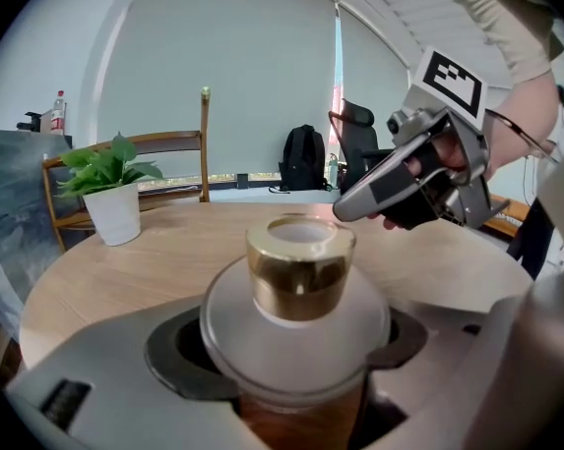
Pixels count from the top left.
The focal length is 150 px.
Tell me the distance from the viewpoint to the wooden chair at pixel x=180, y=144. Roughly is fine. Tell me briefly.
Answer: I'd say 502 millimetres.
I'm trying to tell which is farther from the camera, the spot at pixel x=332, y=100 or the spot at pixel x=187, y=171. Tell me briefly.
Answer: The farther one is the spot at pixel x=332, y=100.
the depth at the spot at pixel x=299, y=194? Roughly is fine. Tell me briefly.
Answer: Its depth is about 1029 millimetres.
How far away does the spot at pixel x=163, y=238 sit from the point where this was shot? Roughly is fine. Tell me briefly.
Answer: That's 235 millimetres.
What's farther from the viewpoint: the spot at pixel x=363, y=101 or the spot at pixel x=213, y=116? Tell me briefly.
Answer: I'd go with the spot at pixel x=363, y=101.
